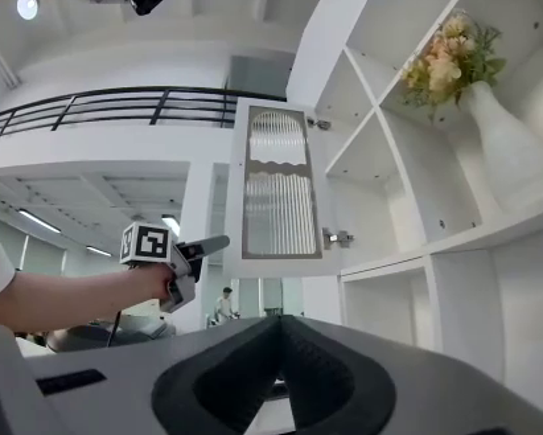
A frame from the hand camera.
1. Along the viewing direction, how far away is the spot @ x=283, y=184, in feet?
1.9 ft
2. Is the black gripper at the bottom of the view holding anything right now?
No, nothing can be seen held between the black gripper's fingers.
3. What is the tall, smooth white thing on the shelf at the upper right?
It is a white vase with a bunch of flowers in it.
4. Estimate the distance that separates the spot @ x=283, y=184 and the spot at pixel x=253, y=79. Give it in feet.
12.4 ft
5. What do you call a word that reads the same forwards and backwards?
It is called a palindrome, such as "level".
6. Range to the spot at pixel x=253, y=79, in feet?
11.0 ft
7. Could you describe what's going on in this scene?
The view looks up from a gripper toward a white shelving unit with an open, ribbed-glass cabinet door and a vase of flowers. On the left, an arm reaches in with a handheld device that has a black-and-white marker cube on it. Behind is a bright white room with a black-railed upper level and a person in the background.
